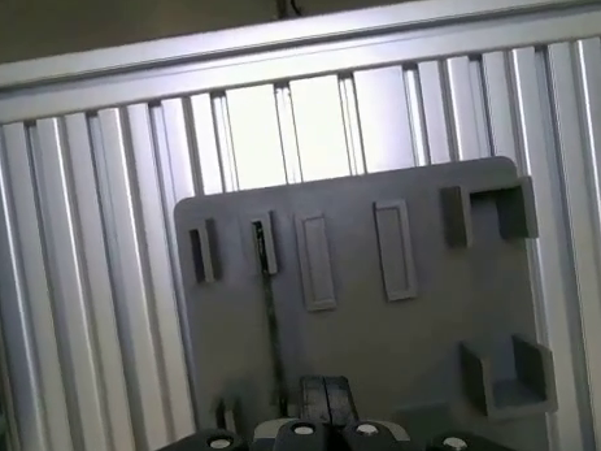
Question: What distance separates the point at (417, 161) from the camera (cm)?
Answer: 31.7 cm

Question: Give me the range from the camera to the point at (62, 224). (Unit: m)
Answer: 0.316 m

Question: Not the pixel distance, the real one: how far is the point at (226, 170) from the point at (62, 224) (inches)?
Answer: 4.3 in

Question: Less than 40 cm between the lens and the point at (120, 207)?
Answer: yep

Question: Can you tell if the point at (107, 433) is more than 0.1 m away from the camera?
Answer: yep

